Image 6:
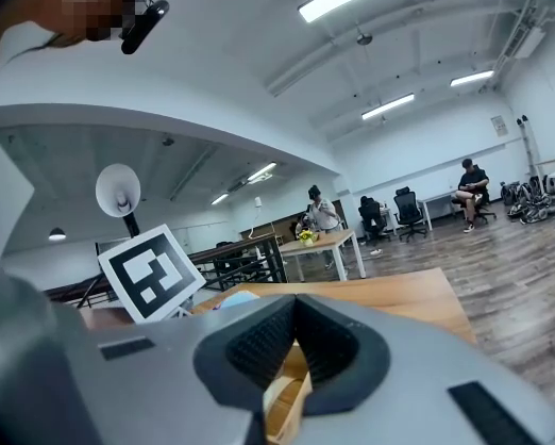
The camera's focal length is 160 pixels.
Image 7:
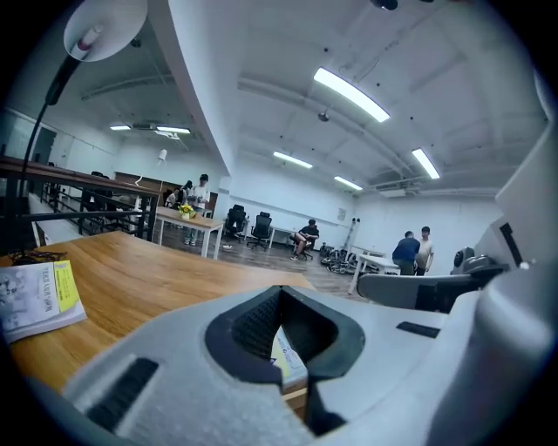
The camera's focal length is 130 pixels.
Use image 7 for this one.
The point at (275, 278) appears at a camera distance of 1.8 ft.
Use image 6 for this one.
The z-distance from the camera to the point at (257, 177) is 16.8 ft.
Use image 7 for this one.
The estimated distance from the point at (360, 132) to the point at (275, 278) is 12.0 ft.
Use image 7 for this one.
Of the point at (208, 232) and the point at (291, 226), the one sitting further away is the point at (291, 226).
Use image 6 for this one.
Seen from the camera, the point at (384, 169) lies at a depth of 12.7 ft.
